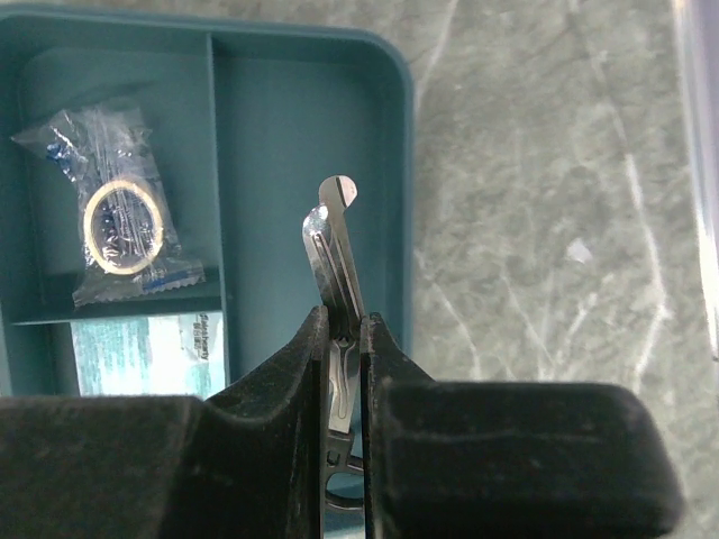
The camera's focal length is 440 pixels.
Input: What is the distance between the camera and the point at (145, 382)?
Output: 18.9cm or so.
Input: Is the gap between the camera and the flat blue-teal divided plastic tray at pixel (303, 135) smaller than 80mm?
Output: No.
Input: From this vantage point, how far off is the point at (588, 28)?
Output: 22.3cm from the camera.
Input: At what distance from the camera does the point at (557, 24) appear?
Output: Depth: 21.9cm.
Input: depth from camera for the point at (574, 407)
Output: The camera is 3.3cm from the point at (574, 407).
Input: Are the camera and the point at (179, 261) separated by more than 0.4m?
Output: No.
